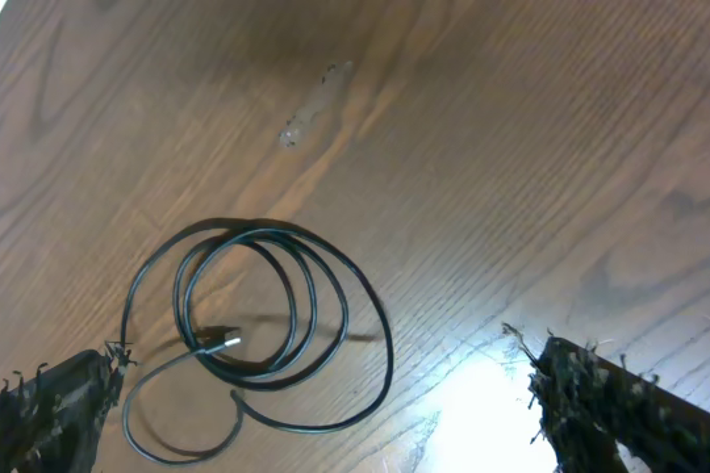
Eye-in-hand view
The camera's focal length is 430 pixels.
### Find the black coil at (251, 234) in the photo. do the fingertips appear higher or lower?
In the photo, the fingertips appear lower than the black coil at (251, 234).

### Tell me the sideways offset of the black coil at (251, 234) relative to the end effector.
Just about 5.1cm left.

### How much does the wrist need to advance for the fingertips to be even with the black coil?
I'd say 24.3cm.

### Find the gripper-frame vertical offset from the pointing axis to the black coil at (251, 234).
Move the gripper 7.3cm down.

